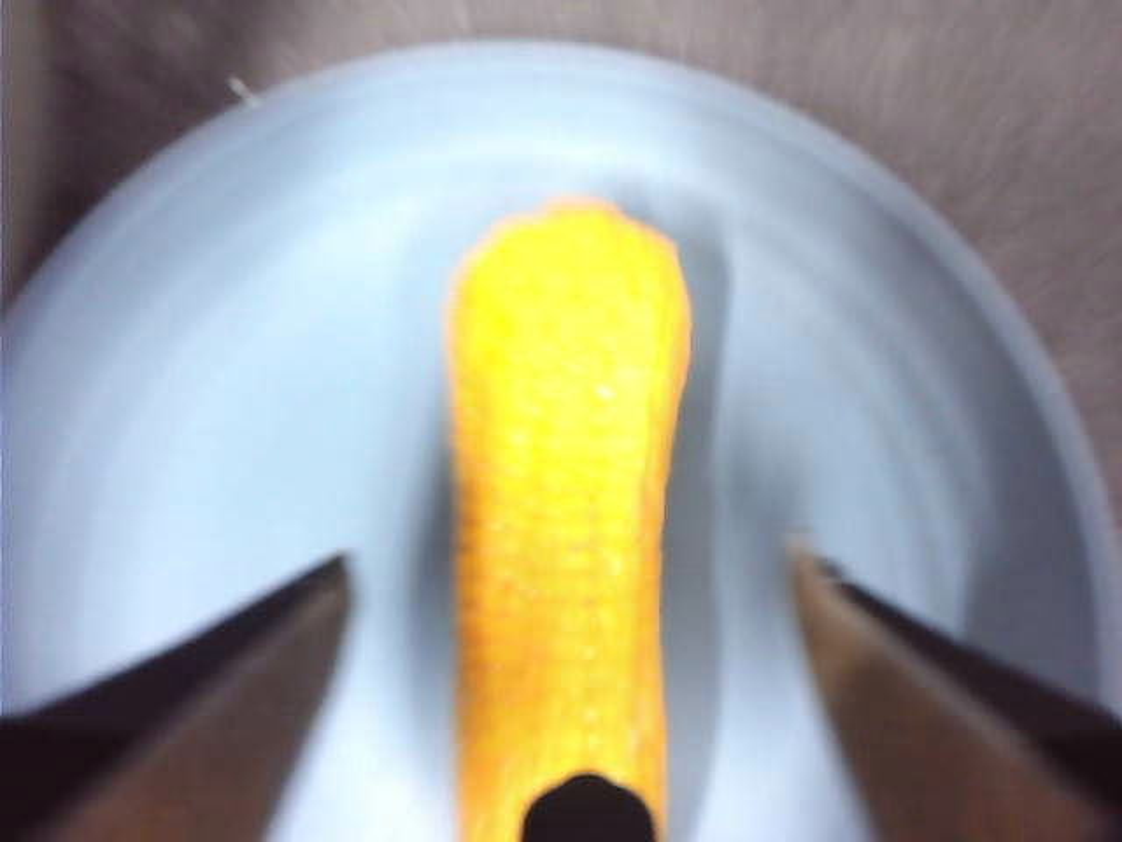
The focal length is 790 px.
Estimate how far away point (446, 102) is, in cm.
14.8
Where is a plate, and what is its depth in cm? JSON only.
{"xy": [213, 404], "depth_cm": 16.0}
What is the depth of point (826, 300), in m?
0.147
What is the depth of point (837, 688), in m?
0.088
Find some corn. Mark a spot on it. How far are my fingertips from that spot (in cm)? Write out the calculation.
Where the fingertips would meet: pixel (574, 571), depth ≈ 13.4 cm
Corn: pixel (565, 581), depth ≈ 11.6 cm
Ahead = object depth - fingertip depth = 11.6 - 13.4 = -1.8 cm
Right of the fingertips ≈ -0.1 cm
Down from the fingertips ≈ -0.2 cm
Total distance = √(ahead² + right² + down²) = √((-1.8)² + (-0.1)² + (-0.2)²) = 1.8 cm
